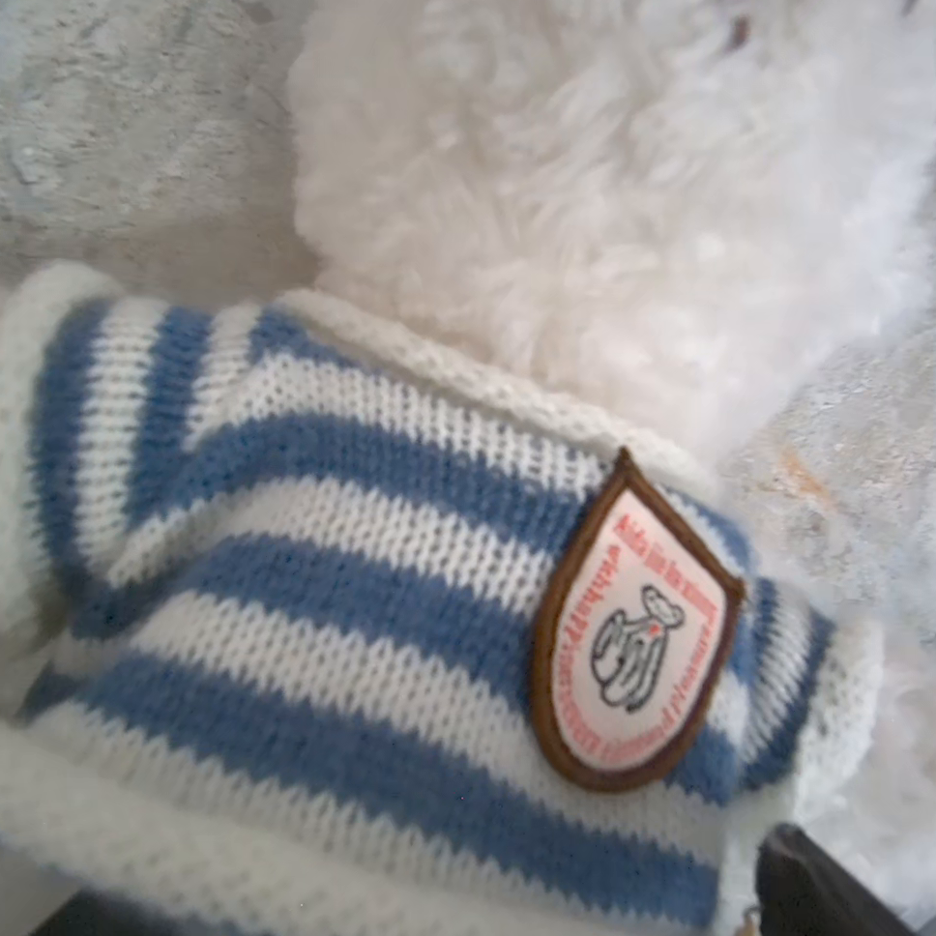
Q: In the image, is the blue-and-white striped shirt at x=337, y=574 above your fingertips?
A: yes
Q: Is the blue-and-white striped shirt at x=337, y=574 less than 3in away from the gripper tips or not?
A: yes
